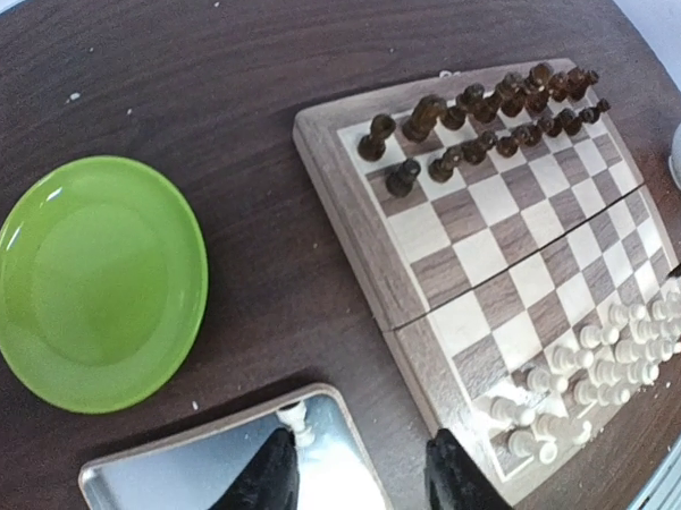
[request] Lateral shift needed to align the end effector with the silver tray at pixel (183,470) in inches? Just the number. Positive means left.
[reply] +4
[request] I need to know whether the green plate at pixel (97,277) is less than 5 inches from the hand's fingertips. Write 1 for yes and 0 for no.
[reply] 0
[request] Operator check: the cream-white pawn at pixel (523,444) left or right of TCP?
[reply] right
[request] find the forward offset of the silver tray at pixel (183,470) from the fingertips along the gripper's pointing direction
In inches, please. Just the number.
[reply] 2
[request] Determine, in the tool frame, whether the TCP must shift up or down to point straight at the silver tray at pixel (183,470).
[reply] down
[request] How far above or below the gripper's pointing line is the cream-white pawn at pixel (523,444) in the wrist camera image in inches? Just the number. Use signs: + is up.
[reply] -4
